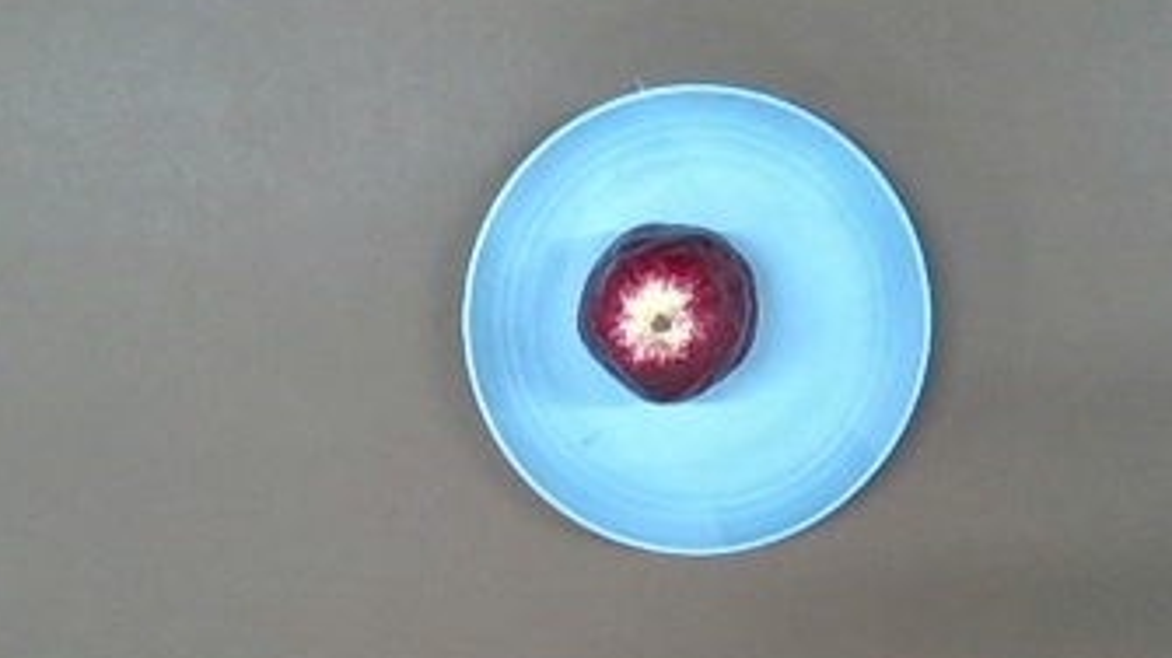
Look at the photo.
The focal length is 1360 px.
**Question:** Is the breadth of the dark red apple at [669, 285] smaller than 30 millimeters?
**Answer:** no

**Question:** Given the dark red apple at [669, 285] and the blue plate at [739, 467], return the one farther from the camera.
**Answer:** the blue plate

**Question:** In this image, is the blue plate at [739, 467] narrower than 400 millimeters?
**Answer:** yes

